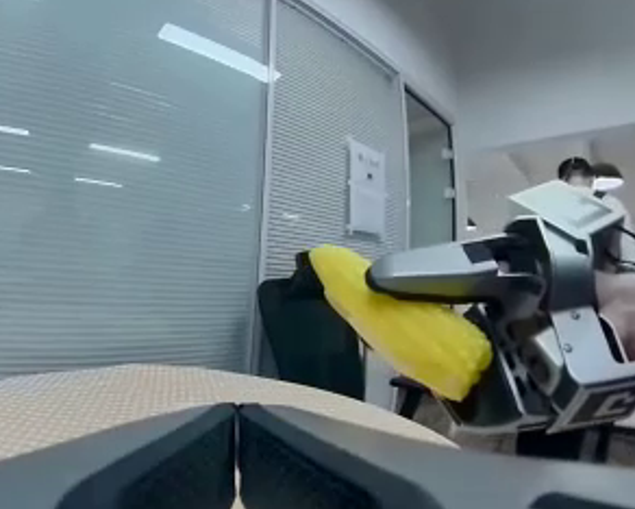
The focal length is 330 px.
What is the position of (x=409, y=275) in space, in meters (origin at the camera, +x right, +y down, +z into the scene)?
(0.055, 0.012, 0.201)

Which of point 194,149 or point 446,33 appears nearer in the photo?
point 194,149

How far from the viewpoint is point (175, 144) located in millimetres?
955

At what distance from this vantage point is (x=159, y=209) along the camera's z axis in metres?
0.92

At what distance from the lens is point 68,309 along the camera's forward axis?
2.340 feet

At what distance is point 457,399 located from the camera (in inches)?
7.62

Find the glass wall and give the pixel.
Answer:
(70,172)

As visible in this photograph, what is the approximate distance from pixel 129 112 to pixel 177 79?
225 mm

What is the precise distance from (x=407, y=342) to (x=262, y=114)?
122.4cm

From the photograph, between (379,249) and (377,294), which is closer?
(377,294)

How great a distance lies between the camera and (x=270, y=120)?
1.25 meters

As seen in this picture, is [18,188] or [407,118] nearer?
[18,188]

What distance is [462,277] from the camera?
7.76 inches

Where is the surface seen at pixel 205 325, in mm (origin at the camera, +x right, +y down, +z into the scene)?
(-366, 242, 1042)

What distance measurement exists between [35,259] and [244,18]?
1.23 metres

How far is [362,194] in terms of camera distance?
167.9 centimetres

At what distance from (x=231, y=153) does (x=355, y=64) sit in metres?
1.07

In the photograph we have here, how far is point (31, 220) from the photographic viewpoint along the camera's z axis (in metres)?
0.64
